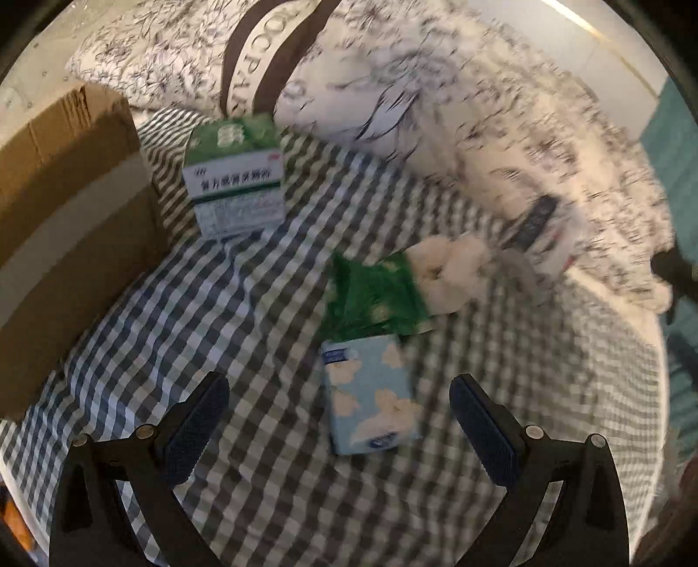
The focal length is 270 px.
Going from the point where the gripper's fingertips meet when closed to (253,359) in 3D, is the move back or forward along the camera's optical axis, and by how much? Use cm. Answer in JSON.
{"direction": "forward", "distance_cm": 4.2}

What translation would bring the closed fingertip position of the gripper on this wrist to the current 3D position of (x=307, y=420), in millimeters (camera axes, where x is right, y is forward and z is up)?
(-20, 27, -42)

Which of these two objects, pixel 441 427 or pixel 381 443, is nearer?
pixel 381 443

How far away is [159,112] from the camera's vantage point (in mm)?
312

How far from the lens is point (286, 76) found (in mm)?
240

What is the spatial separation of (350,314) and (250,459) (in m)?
0.12

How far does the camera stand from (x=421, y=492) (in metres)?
0.14

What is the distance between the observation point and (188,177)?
0.16 metres

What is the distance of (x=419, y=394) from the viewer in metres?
0.18

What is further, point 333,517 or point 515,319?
point 515,319

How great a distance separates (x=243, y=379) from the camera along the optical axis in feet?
0.54

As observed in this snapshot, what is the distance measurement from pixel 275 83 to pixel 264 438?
36.7cm

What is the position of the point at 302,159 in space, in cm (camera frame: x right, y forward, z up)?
(-4.2, 27.3, 15.7)

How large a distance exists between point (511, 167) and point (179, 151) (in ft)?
1.34

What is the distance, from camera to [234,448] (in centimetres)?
14.0

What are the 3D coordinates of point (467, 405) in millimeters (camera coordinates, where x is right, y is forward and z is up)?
(47, 85, -39)

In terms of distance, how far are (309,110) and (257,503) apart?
1.202 feet

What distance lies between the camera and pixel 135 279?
0.19 metres

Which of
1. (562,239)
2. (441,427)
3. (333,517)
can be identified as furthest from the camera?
(562,239)

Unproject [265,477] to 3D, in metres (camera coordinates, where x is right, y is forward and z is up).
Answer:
(-0.045, 0.134, -0.109)

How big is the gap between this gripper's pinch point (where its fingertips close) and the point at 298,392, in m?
0.05

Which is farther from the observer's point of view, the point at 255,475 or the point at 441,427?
the point at 441,427

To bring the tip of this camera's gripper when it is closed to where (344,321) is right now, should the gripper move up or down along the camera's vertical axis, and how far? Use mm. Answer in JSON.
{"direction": "up", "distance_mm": 20}

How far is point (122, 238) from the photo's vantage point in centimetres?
14.7

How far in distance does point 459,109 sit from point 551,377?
301mm

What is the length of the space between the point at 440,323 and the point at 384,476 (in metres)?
0.13

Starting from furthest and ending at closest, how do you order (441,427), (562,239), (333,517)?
(562,239)
(441,427)
(333,517)
